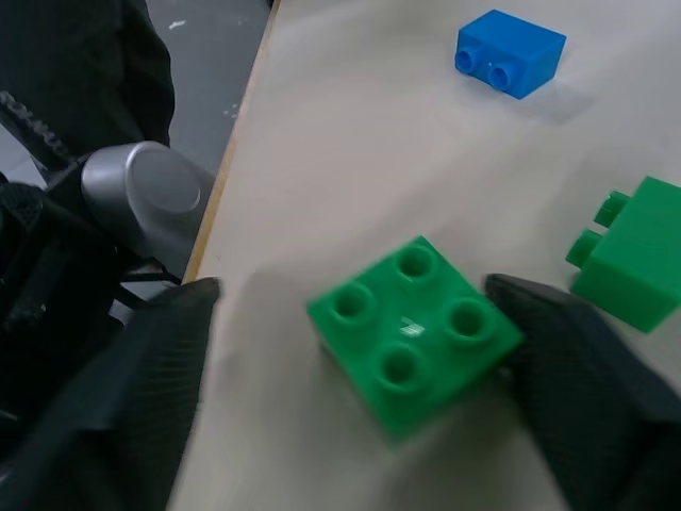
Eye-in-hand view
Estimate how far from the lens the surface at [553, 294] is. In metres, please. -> 0.082 m.
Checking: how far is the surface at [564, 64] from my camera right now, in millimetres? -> 150 mm.
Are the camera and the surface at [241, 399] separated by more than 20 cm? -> No.
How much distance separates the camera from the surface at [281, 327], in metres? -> 0.101 m.
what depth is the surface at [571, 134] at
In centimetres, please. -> 13.0 cm.
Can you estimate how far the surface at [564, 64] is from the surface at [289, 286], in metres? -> 0.129 m.
